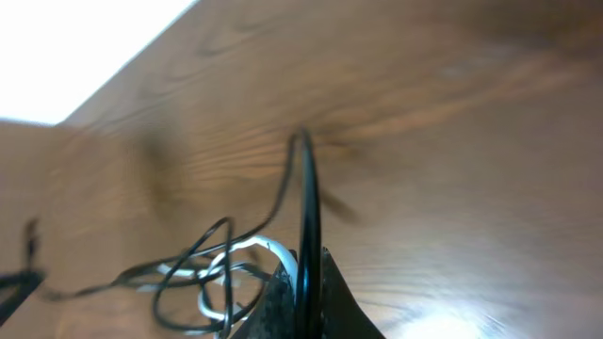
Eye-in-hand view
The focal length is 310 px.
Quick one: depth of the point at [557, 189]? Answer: About 245 mm
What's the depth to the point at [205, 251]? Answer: About 494 mm
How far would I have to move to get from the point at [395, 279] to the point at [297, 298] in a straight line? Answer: About 280 mm
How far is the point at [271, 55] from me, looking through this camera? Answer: About 430 mm
